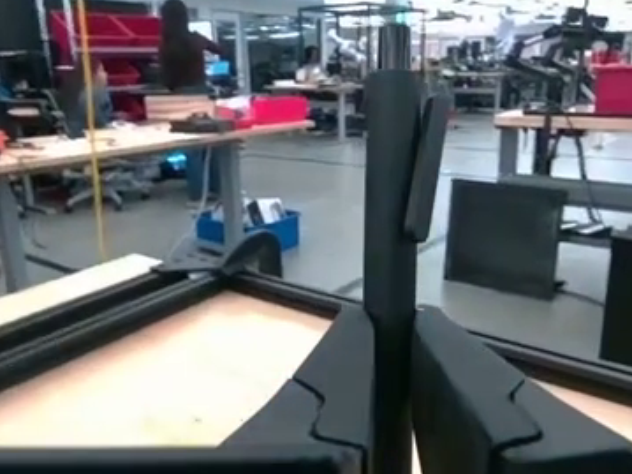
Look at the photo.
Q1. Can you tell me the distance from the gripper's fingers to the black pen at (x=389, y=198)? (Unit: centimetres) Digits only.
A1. 2.6

